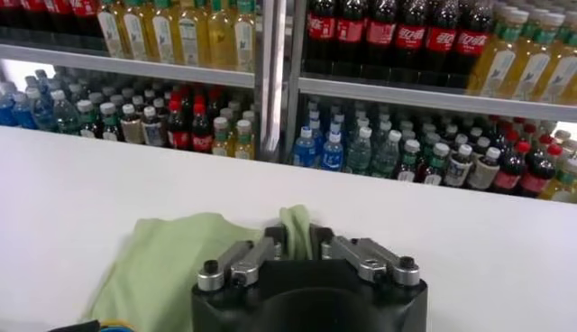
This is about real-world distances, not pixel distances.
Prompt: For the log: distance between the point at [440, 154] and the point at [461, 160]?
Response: 5.0 centimetres

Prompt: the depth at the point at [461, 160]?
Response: 67.8 centimetres

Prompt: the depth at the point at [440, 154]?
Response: 67.6 centimetres

